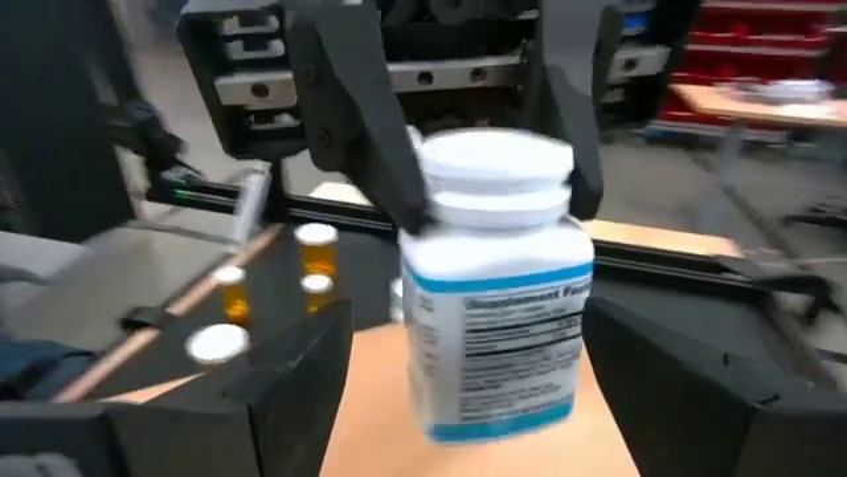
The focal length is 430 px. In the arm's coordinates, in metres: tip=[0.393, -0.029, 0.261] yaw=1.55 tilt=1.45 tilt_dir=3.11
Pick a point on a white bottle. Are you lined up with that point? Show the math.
White bottle: pixel (498, 266)
Where the gripper would land if it went straight down: (466, 312)
Error right in the image ≈ 0.006 m
Error up in the image ≈ 0.000 m
Image right, in the arm's axes = (cos(yaw), sin(yaw)) = (cos(1.55), sin(1.55)) = (0.021, 1.000)
Image up, in the arm's axes = (-sin(yaw), cos(yaw)) = (-1.000, 0.021)
Move = error right × image right + error up × image up = 0.006 × (0.021, 1.000) + 0.000 × (-1.000, 0.021) = (0.000, 0.006) m
Target = tip + move = (0.393, -0.029) + (0.000, 0.006) = (0.393, -0.023) m
Length of the move = √(0.000² + 0.006²) = 0.006 m
Lined up (within 0.02 m)? 0.006 < 0.02, so yes
